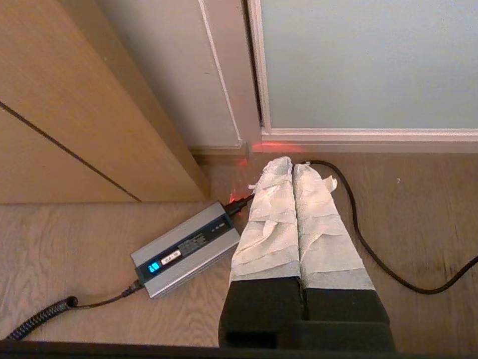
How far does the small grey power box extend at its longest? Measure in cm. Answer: 22.1
